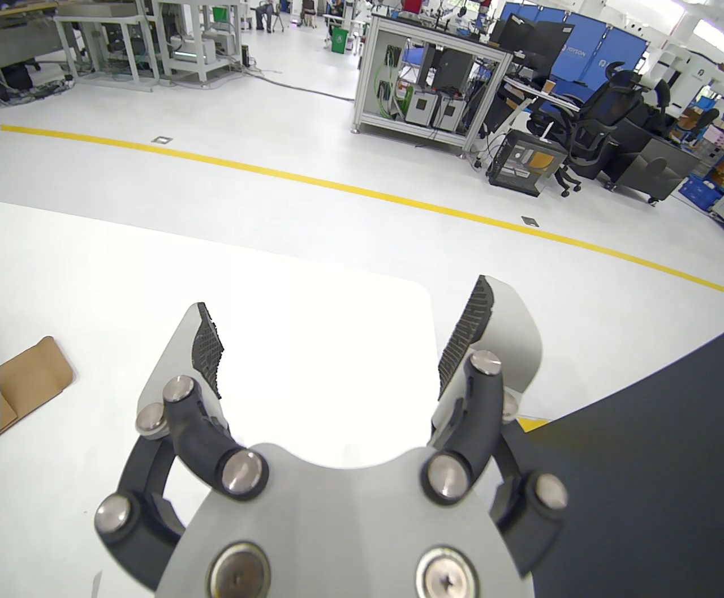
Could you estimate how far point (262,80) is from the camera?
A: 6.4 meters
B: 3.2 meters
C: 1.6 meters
B: 3.2 meters
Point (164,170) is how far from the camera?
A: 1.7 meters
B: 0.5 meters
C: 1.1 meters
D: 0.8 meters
A: 1.7 meters
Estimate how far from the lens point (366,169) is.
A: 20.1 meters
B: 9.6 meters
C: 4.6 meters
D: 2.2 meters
D: 2.2 meters
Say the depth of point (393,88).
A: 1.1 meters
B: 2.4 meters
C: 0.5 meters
B: 2.4 meters
